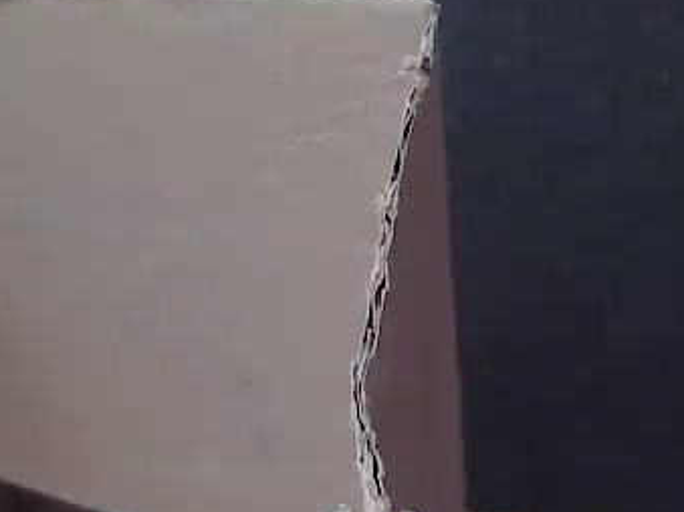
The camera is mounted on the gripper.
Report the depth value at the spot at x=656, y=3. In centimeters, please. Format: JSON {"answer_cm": 29.0}
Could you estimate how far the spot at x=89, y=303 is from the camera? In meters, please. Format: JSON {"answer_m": 0.197}
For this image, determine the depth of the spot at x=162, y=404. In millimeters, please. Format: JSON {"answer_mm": 206}
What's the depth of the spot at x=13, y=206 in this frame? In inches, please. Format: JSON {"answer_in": 7.4}
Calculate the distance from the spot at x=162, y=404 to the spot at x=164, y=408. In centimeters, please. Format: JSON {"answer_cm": 0.1}
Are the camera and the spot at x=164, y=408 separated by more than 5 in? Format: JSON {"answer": true}
